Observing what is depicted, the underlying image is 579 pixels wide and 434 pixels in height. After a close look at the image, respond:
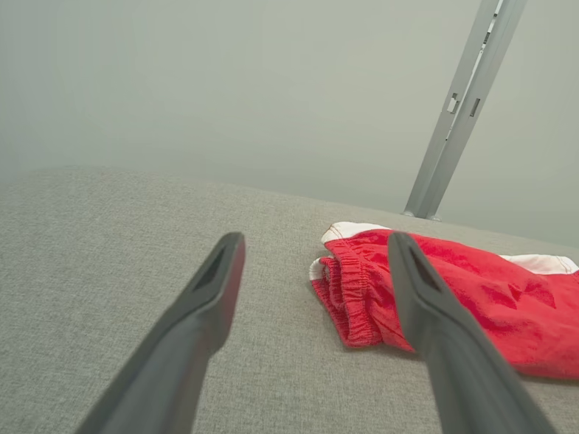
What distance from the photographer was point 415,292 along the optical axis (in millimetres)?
81

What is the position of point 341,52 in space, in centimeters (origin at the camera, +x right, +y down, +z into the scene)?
(9.4, -29.7, 64.9)

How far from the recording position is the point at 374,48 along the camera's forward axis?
64.4 centimetres

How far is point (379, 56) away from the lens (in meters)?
0.649

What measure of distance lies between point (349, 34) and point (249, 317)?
56.0 cm

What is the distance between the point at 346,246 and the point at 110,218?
0.229 m

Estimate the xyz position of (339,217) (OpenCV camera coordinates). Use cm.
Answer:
(6.1, 0.0, 43.5)

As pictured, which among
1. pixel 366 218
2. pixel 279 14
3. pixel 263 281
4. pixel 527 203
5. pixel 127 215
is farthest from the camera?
pixel 527 203

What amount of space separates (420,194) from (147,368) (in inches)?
30.90

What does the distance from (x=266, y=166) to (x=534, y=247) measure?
49.7 cm

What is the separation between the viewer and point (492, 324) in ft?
0.808

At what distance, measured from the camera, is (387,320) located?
24.0 centimetres

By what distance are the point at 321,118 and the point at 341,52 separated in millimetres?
122

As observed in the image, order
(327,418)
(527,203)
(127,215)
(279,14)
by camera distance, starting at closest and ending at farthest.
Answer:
(327,418), (127,215), (279,14), (527,203)

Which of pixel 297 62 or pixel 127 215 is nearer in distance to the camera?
pixel 127 215

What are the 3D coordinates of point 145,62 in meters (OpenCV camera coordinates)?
(-0.264, -0.286, 0.669)

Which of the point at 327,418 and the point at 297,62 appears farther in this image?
the point at 297,62

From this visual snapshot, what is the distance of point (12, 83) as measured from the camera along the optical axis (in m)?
0.693

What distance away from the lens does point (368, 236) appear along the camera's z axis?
0.993ft

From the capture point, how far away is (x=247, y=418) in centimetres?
20.1

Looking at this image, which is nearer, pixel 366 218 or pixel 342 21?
pixel 366 218

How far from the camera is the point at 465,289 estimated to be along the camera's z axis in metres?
0.253

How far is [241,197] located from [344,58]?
0.377 meters
